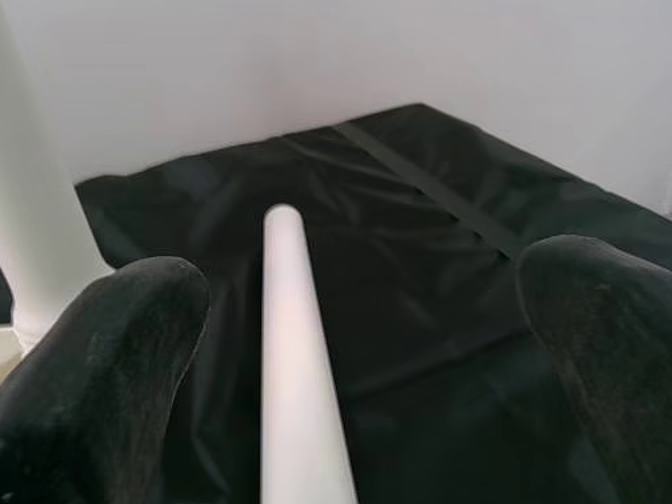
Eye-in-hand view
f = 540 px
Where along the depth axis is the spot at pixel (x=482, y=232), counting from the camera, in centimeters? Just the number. 33.2
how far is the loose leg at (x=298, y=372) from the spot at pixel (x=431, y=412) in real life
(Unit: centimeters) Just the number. 5.4
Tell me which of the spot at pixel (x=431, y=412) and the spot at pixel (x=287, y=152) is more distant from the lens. spot at pixel (x=287, y=152)
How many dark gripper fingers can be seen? Two dark gripper fingers can be seen.
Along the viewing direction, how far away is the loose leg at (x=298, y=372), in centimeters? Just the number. 20.7
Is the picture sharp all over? No, it looks rather soft, with little fine detail in the dark material.
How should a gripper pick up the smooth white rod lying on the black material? Grip firmly across its width
